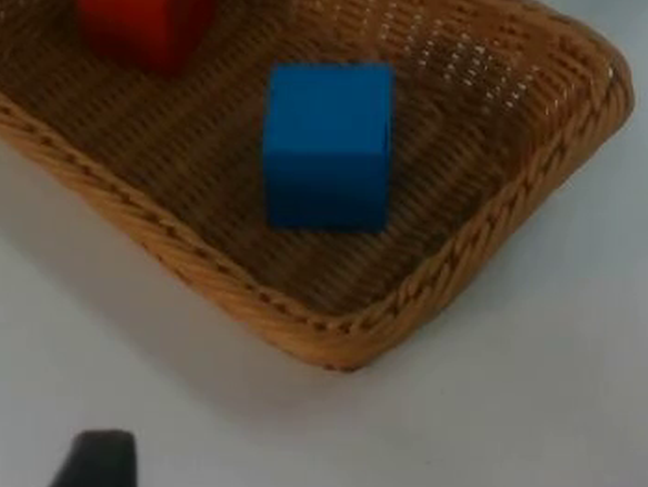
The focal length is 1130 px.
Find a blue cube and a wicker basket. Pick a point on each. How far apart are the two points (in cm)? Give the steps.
Blue cube: at (330, 113), depth ~ 45.6 cm
Wicker basket: at (511, 89), depth ~ 50.0 cm
Gap in the image plane ~ 8.6 cm
Depth gap = 50.0 - 45.6 = 4.4 cm
Distance = sqrt(gap in the image plane**2 + depth gap**2) = sqrt(8.6**2 + 4.4**2) = 9.7 cm
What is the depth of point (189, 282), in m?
0.421
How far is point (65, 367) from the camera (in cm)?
46.1
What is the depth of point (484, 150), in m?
0.509
